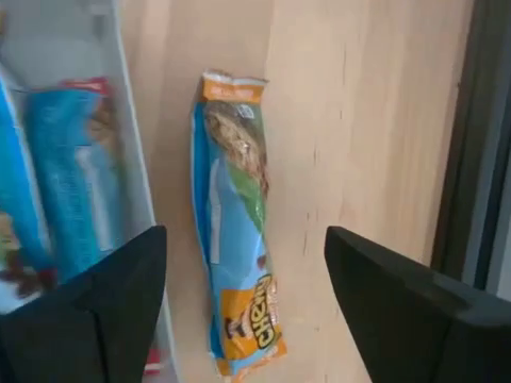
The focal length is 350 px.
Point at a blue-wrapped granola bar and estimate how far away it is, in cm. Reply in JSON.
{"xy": [235, 217], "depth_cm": 13.6}
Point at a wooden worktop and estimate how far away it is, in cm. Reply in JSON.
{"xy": [360, 106], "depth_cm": 16.7}
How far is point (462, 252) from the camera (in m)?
0.166
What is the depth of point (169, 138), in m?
0.159
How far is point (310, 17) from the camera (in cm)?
16.1
